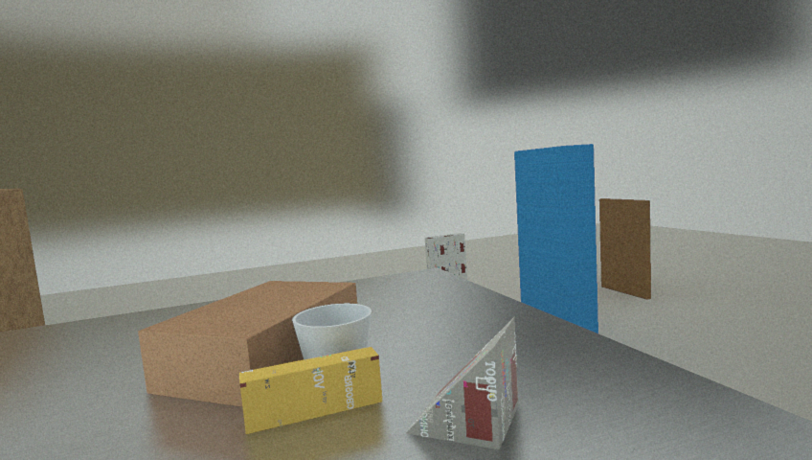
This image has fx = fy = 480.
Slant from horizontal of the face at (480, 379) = 90 deg
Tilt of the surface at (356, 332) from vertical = 10 deg
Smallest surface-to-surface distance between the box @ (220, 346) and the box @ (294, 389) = 2 cm
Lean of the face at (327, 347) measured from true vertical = 10 deg
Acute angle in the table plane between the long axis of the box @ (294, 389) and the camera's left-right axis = 20 deg
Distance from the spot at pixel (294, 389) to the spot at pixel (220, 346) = 10 cm
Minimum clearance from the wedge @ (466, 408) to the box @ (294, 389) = 5 cm
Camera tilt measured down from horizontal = 7 deg
